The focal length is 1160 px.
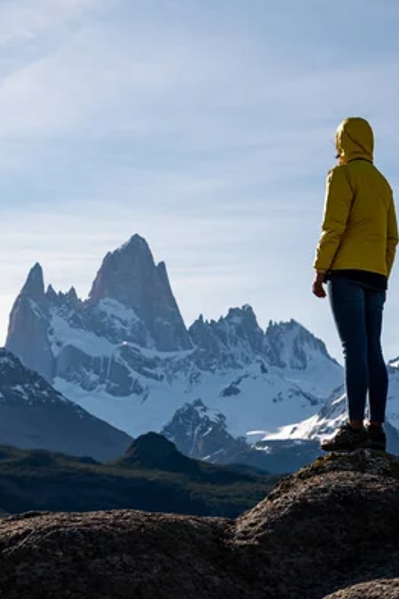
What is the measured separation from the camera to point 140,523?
394 inches

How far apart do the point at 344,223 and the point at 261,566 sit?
4806 mm

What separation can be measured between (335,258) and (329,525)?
13.0 feet

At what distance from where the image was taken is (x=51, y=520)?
1005 centimetres

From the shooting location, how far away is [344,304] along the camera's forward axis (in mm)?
13320

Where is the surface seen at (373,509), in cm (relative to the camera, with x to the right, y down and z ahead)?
(159, 191, 1055)

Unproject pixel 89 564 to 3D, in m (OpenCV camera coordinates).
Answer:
(-0.87, 2.10, 9.25)

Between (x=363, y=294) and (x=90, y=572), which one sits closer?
(x=90, y=572)

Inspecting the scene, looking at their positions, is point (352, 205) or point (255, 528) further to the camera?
point (352, 205)

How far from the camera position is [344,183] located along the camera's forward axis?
13.4 metres

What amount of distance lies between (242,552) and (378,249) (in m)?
4.79

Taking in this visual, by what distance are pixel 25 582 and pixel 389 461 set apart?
4.88 meters

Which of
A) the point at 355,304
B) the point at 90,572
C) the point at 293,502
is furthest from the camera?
the point at 355,304

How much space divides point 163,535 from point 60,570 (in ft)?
3.48

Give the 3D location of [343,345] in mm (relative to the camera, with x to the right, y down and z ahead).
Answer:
(1682, 534, 13536)

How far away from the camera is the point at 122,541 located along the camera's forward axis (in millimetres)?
9599

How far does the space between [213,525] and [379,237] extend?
4.36 metres

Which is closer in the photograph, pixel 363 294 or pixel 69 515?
pixel 69 515

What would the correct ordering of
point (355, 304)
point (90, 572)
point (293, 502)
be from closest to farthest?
1. point (90, 572)
2. point (293, 502)
3. point (355, 304)

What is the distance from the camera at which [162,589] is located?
9100 millimetres

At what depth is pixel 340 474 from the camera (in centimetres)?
1166

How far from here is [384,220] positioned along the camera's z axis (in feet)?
44.6

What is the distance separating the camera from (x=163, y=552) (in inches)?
379
